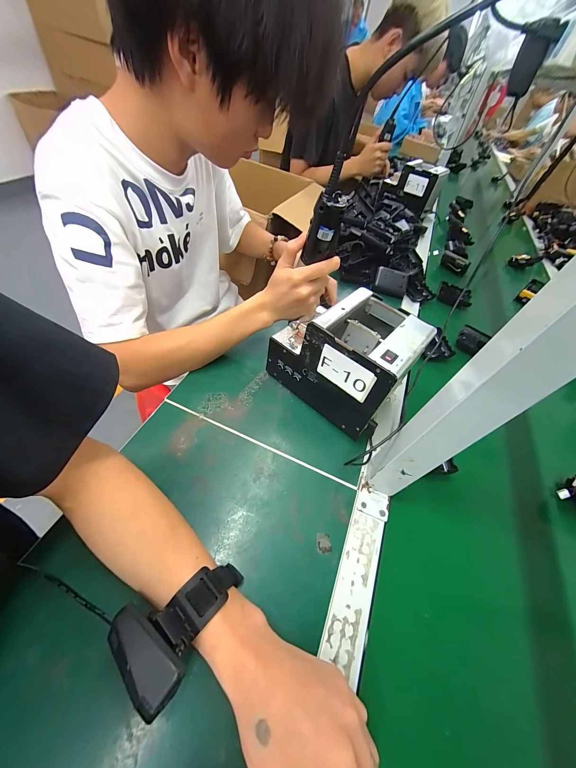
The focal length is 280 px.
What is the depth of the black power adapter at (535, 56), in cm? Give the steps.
Edges: (556, 18), (507, 96)
Physical span ≈ 14.0 cm
Apparent span = √((556 - 507)² + (96 - 18)²) = 92 px
Depth = focal length × physical span / apparent span = 280 × 14.0 / 92 = 42.6 cm
